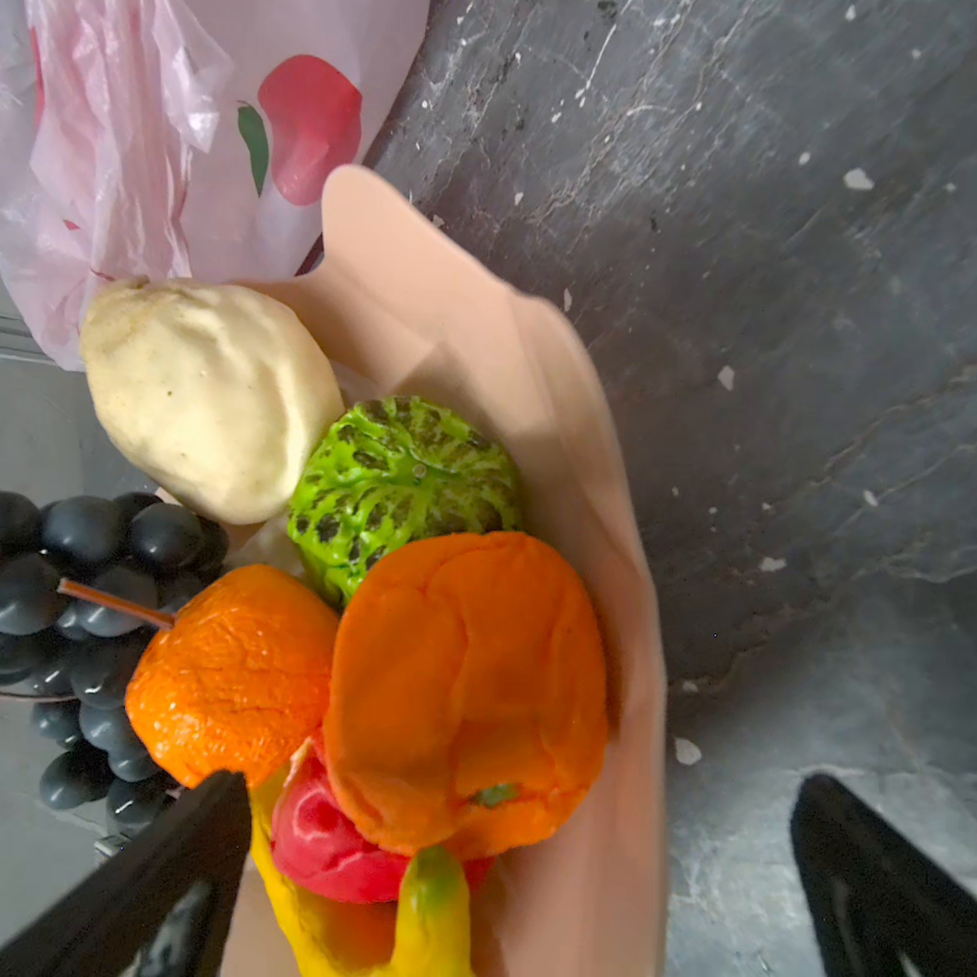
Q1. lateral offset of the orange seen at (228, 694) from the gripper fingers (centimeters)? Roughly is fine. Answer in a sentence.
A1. Taken left-right from the claw, the orange seen at (228, 694) is located 7 centimeters left.

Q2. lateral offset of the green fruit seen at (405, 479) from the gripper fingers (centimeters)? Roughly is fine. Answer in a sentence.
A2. Taken left-right from the claw, the green fruit seen at (405, 479) is located 3 centimeters left.

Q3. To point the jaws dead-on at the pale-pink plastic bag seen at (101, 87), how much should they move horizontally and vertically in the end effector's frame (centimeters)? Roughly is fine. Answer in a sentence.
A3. To center the pale-pink plastic bag seen at (101, 87) on the tool axis, the gripper moves 13 centimeters left and 11 centimeters up.

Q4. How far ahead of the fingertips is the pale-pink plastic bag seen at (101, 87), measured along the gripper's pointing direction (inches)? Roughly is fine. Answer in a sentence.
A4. Along the gripper's pointing direction, the pale-pink plastic bag seen at (101, 87) lies ahead of the fingertips by 6 inches.

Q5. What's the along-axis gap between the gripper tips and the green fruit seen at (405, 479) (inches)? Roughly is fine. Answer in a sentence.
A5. In the gripper's forward direction, the gap from the tips to the green fruit seen at (405, 479) measures 3 inches.

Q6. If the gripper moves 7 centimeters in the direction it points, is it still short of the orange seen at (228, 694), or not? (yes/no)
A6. no

